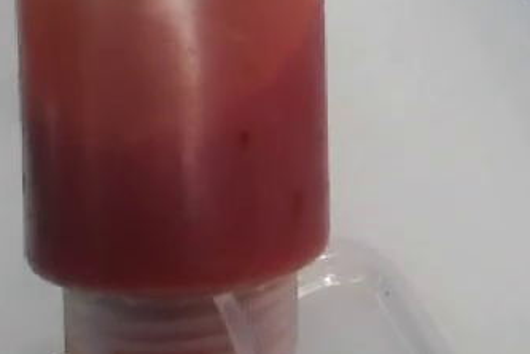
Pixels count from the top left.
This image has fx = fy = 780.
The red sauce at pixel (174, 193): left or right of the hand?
Left
